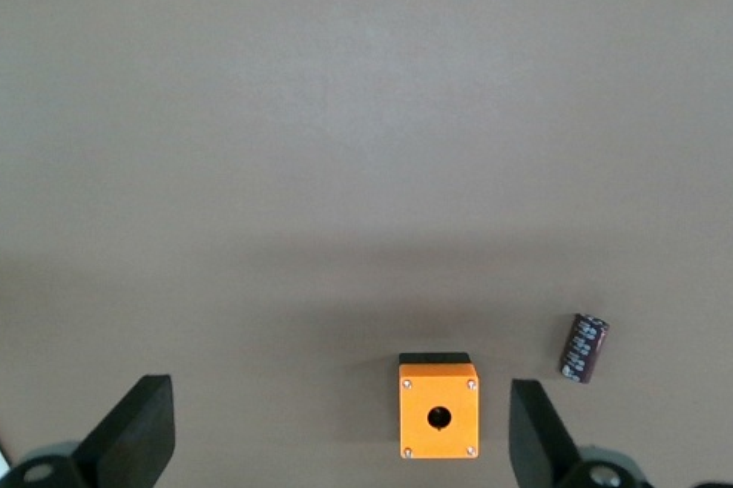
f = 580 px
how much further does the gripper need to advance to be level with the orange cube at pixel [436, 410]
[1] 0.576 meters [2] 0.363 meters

[2]

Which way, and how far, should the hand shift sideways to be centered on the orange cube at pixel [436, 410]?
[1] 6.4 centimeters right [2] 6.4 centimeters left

[1]

